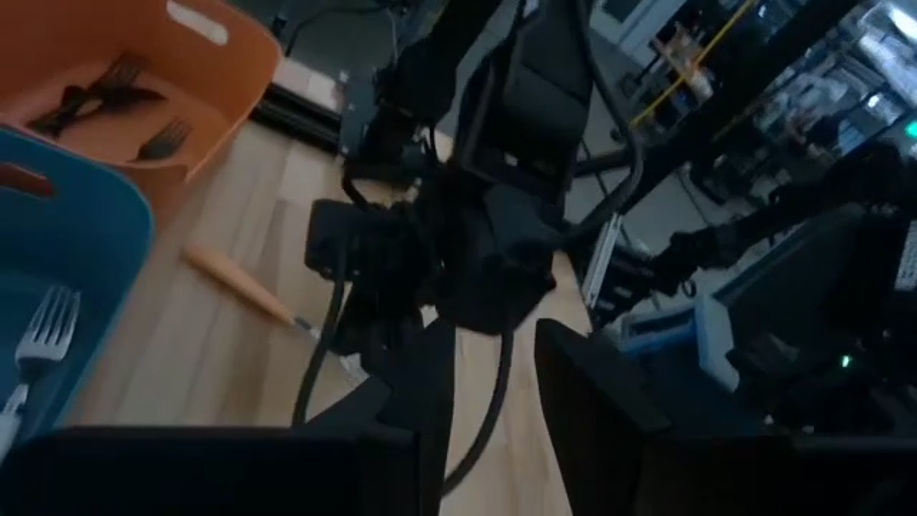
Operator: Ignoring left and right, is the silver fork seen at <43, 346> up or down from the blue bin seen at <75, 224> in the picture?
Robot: down
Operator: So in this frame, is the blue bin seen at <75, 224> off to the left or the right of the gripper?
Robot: left
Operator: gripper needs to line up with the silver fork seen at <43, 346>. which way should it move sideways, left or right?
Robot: left
